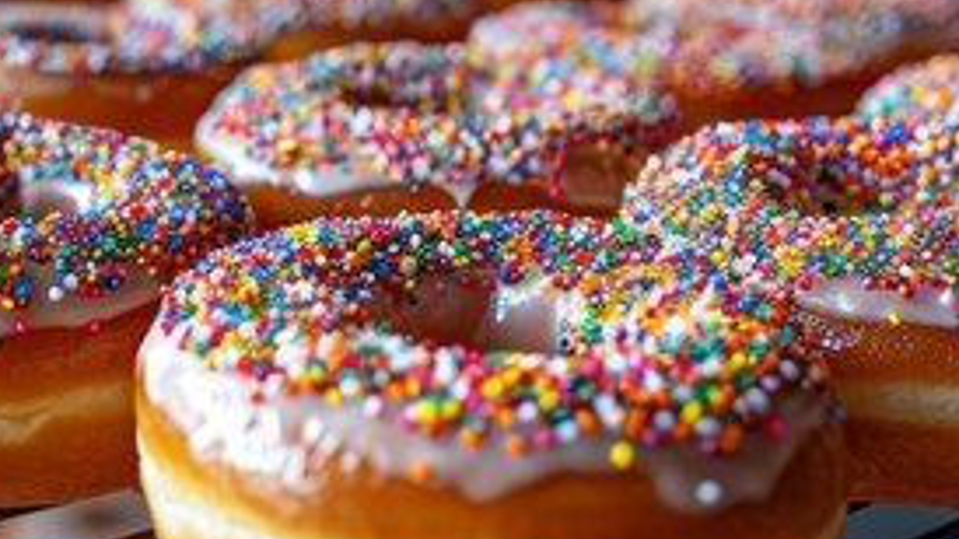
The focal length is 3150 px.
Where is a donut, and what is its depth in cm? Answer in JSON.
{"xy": [488, 467], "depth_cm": 48.3}
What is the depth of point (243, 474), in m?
0.497
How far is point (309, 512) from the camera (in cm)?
49.0
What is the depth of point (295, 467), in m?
0.492
